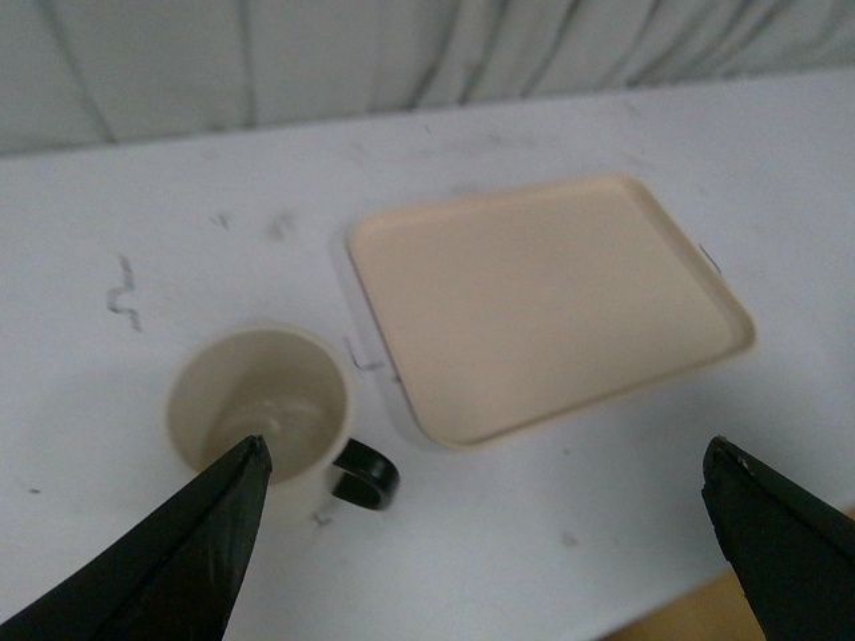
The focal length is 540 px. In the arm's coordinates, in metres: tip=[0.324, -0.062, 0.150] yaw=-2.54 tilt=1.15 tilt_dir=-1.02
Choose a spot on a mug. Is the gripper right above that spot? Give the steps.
Mug: at (269, 381)
Spot straight below the gripper: (378, 610)
Error right in the image ≈ -0.076 m
Error up in the image ≈ 0.119 m
Image right, in the arm's axes = (cos(yaw), sin(yaw)) = (cos(-2.54), sin(-2.54)) = (-0.824, -0.566)
Image up, in the arm's axes = (-sin(yaw), cos(yaw)) = (0.566, -0.824)
Move = error right × image right + error up × image up = -0.076 × (-0.824, -0.566) + 0.119 × (0.566, -0.824) = (0.130, -0.055) m
New position = tip + move = (0.324, -0.062) + (0.130, -0.055) = (0.454, -0.117) m
Length of the move = √(0.130² + (-0.055)²) = 0.141 m
Lined up (within 0.02 m)? 0.141 ≥ 0.02, so no
